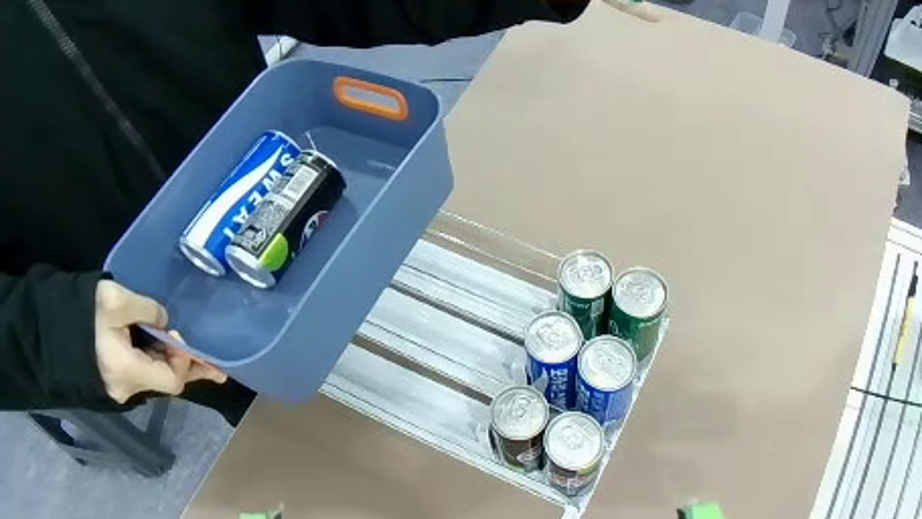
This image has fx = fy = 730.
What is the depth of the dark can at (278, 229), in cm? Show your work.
Actual span ~ 12.7 cm
Endpoints: (243, 276), (331, 160)
Span in the image = sqrt((331 - 243)**2 + (276 - 160)**2) = 146 px
Distance from the camera = focal length * actual span / span in the image = 730 * 12.7 / 146 = 63.5 cm
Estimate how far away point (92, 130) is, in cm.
57.5
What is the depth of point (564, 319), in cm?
65.1
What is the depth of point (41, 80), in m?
0.52
